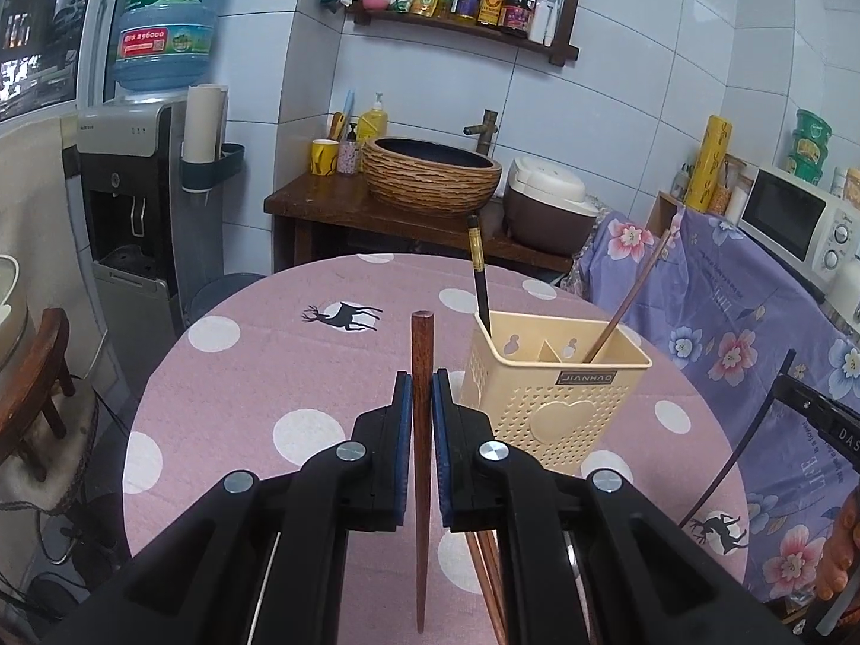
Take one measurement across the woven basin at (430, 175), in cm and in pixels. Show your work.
True size: about 35.6 cm
Edge pixels: (360, 167), (496, 189)
Size in pixels = sqrt((496 - 360)^2 + (189 - 167)^2) = 138 px
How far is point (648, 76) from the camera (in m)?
0.969
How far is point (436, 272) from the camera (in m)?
0.654
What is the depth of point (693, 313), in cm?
88.6
